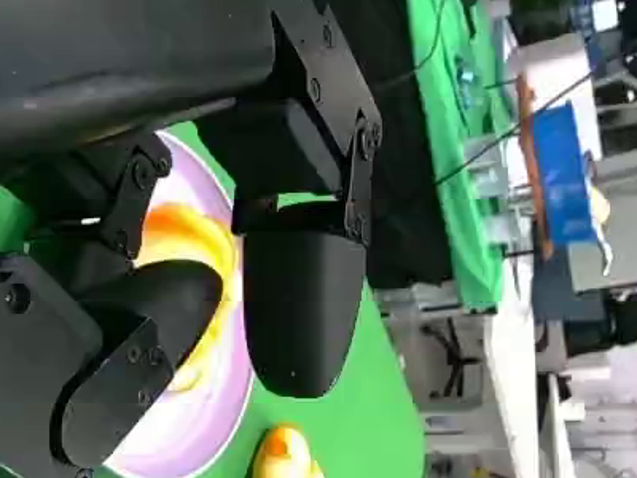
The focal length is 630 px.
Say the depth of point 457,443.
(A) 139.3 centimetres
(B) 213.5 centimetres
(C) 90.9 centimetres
(A)
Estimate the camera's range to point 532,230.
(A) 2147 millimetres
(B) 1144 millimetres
(B)
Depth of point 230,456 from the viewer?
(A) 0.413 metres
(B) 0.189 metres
(A)
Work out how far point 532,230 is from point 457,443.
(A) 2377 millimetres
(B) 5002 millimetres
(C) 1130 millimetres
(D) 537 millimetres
(D)
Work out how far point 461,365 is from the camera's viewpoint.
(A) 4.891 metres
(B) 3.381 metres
(B)
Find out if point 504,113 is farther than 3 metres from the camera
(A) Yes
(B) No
(B)
